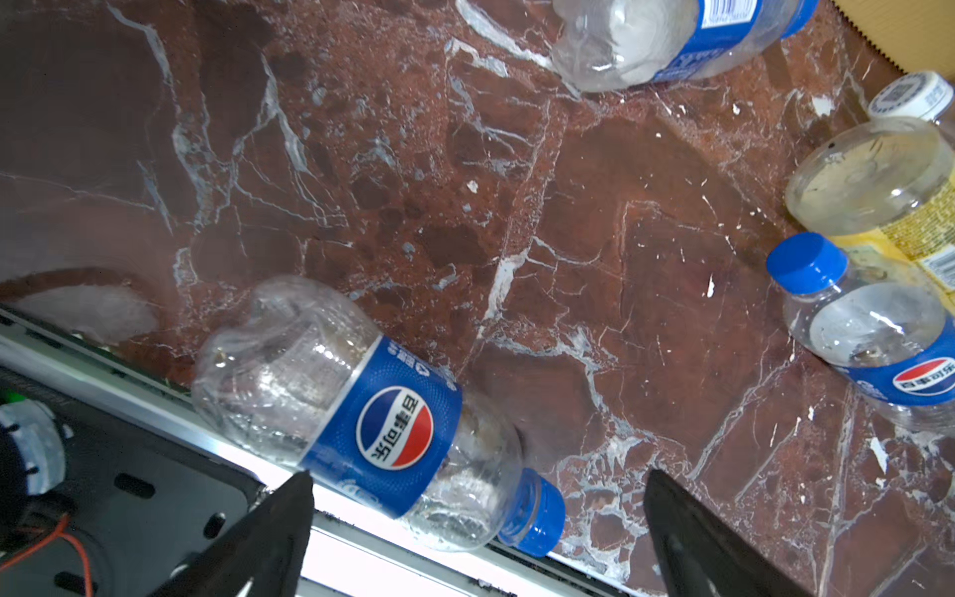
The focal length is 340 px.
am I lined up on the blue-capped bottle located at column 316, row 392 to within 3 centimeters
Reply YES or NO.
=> NO
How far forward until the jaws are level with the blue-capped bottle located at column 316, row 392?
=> 2.8 centimeters
